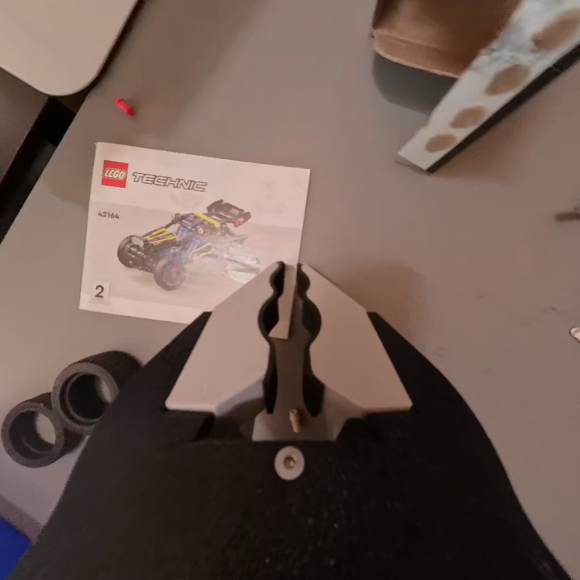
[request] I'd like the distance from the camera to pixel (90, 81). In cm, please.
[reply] About 15.6 cm.
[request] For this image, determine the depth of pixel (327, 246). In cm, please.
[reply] About 15.4 cm.
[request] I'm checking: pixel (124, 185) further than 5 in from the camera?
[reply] Yes.
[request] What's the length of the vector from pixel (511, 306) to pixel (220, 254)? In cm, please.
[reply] About 17.9 cm.
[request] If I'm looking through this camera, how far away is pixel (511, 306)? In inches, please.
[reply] About 5.8 in.
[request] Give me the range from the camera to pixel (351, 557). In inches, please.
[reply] About 1.5 in.
